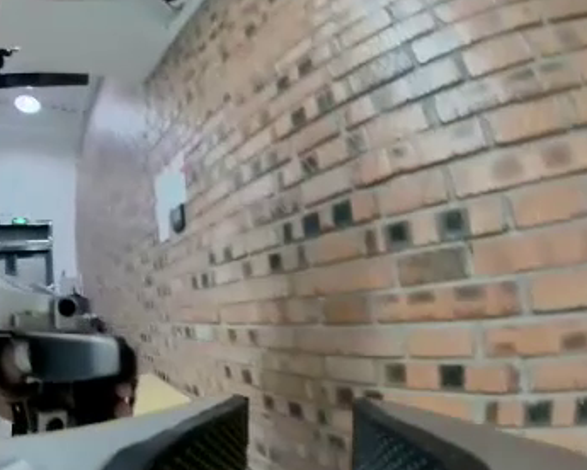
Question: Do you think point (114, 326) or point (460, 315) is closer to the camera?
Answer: point (460, 315)

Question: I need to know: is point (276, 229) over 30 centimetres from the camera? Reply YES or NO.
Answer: YES

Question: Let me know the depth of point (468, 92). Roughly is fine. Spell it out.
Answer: thirty-four centimetres

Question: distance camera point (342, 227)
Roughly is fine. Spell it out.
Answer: forty-nine centimetres

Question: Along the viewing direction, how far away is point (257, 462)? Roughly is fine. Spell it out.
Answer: sixty-three centimetres

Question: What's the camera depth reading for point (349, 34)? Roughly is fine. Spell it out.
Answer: forty-nine centimetres

